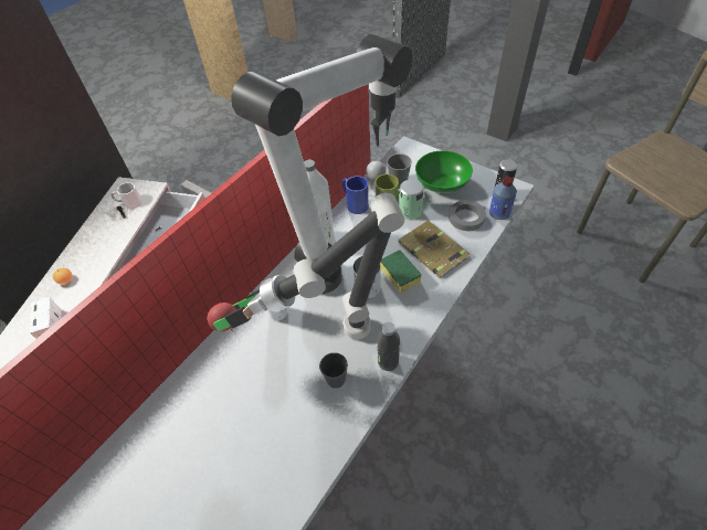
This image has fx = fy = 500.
Q: how far away is the sponge at (400, 271) from the camera in this shot
I need it in m.
A: 1.41 metres.
Q: How far away does the spot at pixel (387, 464) sit from the point where this was shot? I need it in m.
A: 1.90 metres.
Q: At what distance from the camera does the can at (411, 199) appear? I need it in m.
A: 1.51 metres.
Q: Tell me if the spot at pixel (380, 338) is nearer to the camera than 1.6 metres.
A: Yes.
Q: I need the actual distance from the cup at (399, 163) to the sponge at (400, 271), not the on-screen one. I need it in m.
A: 0.45 metres.
Q: Tell me the distance between the camera and the cup at (399, 163). I need it in m.
A: 1.68 metres.
Q: Between the spot at pixel (280, 483) and the spot at pixel (362, 167), how much farther out is the latter? I need it in m.
A: 0.93 metres.
Q: How much distance separates the camera from the spot at pixel (256, 410)? I need it in m.
A: 1.22 metres.
